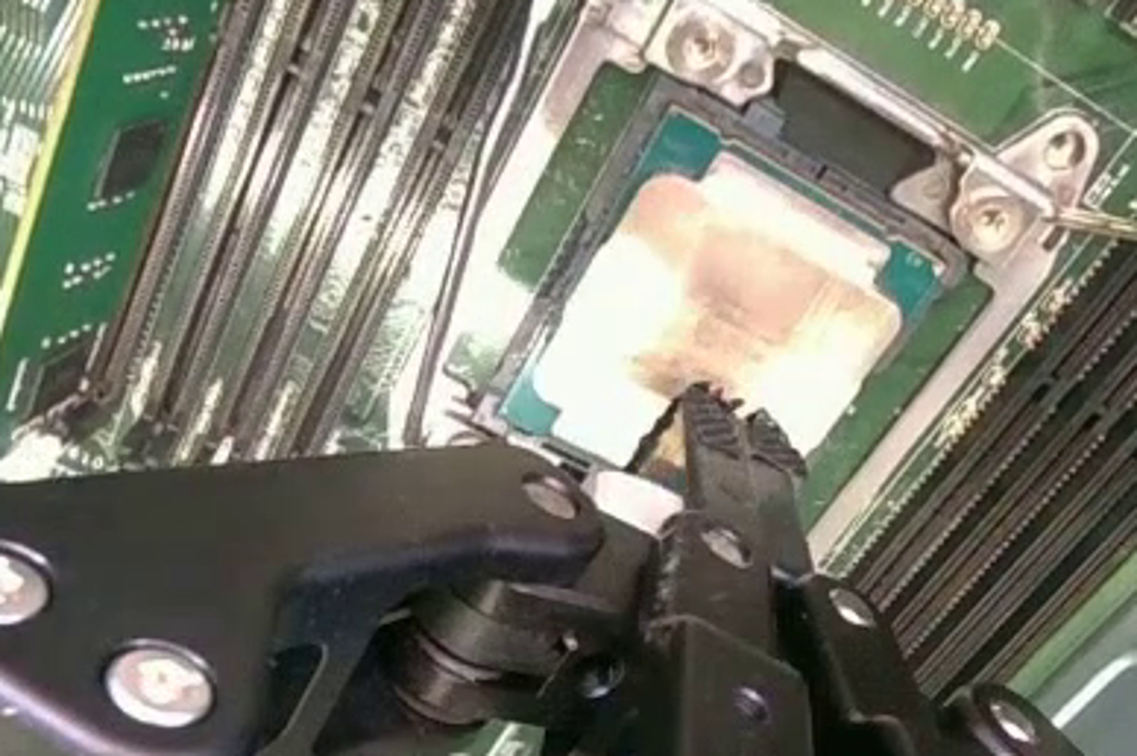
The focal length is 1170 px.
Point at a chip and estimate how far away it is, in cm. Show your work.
Position in the image: (133, 153)
Edges: (116, 198), (146, 122)
Apparent span = √((146 − 116)² + (198 − 122)²) = 82 px
Physical span ≈ 1.0 cm
Depth = focal length × physical span ÷ apparent span = 1170 × 1.0 ÷ 82 = 14.3 cm
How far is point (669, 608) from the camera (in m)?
0.10
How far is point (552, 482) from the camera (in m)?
0.12
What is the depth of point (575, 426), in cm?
17.6
